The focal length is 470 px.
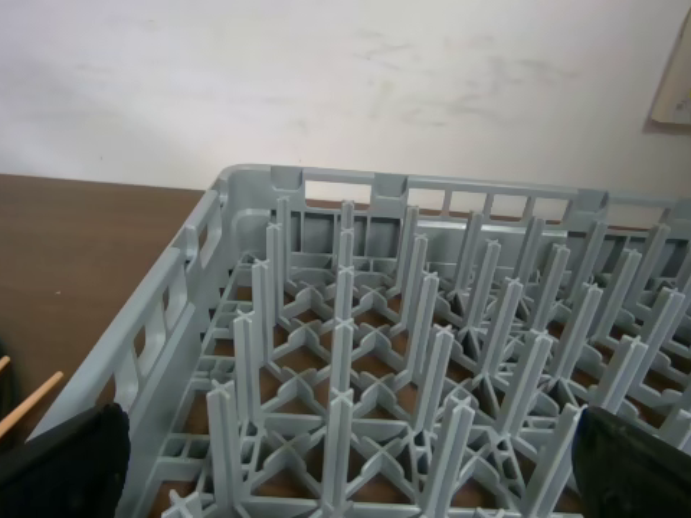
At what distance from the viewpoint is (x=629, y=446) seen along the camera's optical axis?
0.250 feet

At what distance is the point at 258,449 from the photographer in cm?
26.3

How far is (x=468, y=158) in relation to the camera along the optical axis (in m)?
0.60

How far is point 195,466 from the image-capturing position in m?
0.25

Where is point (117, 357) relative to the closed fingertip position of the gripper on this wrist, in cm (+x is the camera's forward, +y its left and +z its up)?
(11.8, 10.4, -1.0)

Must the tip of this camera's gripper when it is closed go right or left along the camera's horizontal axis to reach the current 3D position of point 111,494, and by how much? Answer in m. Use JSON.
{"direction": "left", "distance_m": 0.045}

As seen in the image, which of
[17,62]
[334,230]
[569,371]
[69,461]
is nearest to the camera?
[69,461]

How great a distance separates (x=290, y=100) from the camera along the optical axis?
22.41 inches

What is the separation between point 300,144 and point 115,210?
0.777ft

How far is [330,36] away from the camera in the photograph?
0.54m

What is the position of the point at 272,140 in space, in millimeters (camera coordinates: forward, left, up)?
(593, 92, 151)

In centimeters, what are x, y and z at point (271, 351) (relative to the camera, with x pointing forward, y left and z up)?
(33.2, 5.2, -6.6)

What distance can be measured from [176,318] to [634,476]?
25.8 centimetres

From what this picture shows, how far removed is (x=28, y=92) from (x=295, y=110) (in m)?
0.33

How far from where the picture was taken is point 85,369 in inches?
7.80

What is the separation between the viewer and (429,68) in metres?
0.55

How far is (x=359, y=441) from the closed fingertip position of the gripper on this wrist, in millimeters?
191

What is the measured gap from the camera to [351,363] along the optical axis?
0.34m

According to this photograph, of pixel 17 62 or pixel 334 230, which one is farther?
pixel 17 62

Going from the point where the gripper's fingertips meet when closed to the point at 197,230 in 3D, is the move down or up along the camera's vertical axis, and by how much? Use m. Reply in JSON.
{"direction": "up", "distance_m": 0.054}

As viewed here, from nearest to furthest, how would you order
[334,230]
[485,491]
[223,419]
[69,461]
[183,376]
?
1. [69,461]
2. [223,419]
3. [485,491]
4. [183,376]
5. [334,230]

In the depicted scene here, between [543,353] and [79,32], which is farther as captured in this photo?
[79,32]

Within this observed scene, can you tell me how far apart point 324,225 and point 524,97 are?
309mm

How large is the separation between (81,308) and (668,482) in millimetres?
422

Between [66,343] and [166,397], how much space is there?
14.4 cm

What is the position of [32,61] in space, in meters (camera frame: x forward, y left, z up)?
(0.558, 0.376, 0.238)

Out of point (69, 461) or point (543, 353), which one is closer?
point (69, 461)
